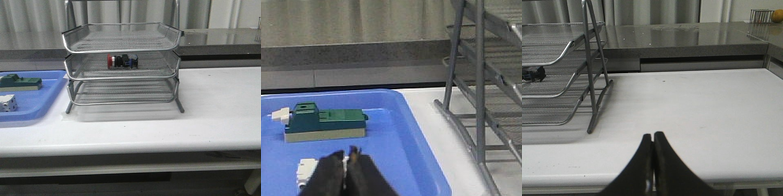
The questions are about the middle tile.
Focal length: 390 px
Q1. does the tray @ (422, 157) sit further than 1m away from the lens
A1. no

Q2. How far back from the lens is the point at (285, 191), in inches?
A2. 18in

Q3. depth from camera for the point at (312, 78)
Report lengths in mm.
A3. 746mm

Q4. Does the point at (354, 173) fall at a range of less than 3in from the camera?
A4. no

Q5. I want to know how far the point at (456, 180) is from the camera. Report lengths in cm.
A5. 49cm

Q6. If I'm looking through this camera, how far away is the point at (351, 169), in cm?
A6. 11cm

